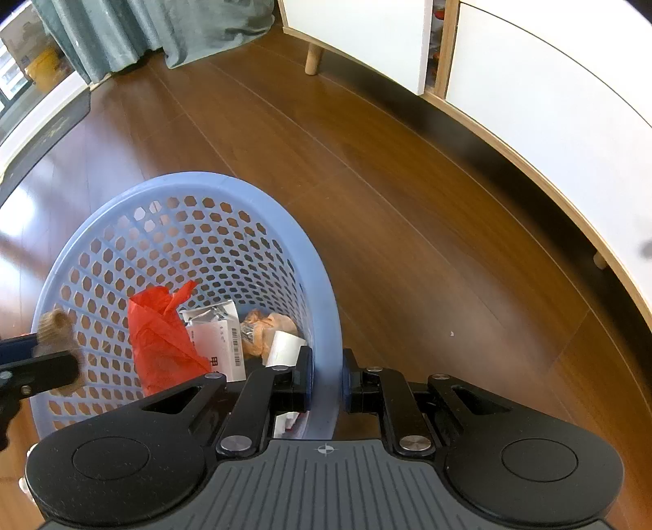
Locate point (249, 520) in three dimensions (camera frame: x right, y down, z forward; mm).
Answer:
(-13, 38, 36)

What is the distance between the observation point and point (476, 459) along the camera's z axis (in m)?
0.05

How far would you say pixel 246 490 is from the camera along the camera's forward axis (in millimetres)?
42

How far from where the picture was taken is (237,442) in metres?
0.05

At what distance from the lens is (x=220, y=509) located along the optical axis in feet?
0.12

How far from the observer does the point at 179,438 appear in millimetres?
52

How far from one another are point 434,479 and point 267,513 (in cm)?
3.0

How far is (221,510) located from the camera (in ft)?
0.12

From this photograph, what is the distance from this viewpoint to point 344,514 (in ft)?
0.13

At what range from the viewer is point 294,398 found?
0.317 ft

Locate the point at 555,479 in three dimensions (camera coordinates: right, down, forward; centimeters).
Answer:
(4.3, 3.7, 3.7)

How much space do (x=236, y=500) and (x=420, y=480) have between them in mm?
32

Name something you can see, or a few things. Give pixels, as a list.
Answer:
- barcode (235, 347)
- crumpled tan wrapper (268, 326)
- red plastic bag (159, 338)
